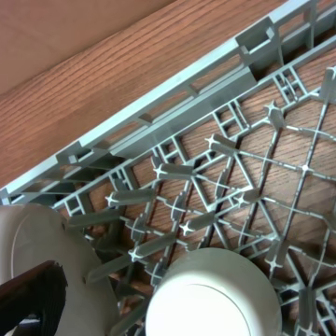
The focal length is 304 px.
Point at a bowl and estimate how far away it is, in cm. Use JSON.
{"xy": [209, 294], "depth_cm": 23.1}
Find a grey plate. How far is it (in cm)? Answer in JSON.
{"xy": [21, 261], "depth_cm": 20.5}
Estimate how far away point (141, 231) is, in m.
0.329
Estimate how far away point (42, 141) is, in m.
0.409
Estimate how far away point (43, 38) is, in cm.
35.3
